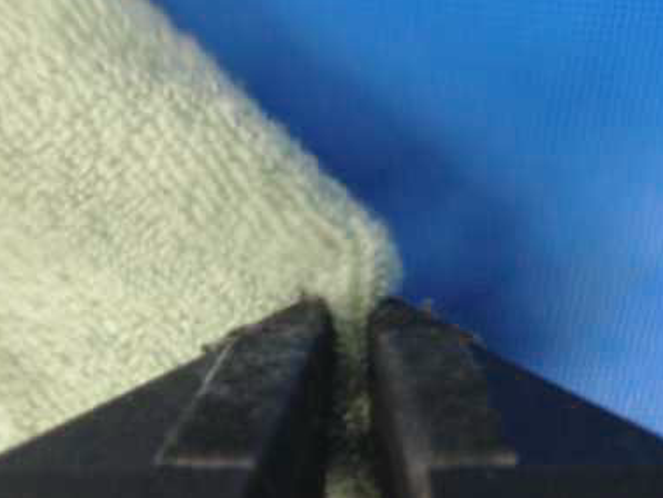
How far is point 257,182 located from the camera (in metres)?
0.156

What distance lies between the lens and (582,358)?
0.179 m

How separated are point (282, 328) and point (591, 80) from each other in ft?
0.229

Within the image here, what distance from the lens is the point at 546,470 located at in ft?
0.297

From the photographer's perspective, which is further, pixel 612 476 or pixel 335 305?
pixel 335 305

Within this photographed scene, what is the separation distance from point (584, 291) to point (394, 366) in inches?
2.46

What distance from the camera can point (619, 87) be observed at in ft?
0.577

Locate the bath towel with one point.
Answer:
(25, 197)

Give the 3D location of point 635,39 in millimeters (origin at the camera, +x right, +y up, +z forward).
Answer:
(47, 32, 175)

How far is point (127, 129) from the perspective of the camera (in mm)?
158

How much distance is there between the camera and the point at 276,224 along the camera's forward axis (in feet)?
0.507

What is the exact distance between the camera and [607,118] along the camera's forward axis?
6.95 inches

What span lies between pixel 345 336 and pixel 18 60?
0.059m

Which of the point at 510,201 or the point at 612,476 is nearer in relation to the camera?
the point at 612,476

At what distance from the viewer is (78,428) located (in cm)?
10.1

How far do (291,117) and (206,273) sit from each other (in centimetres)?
3.1

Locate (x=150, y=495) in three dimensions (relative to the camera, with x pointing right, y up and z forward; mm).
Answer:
(-14, -19, 87)
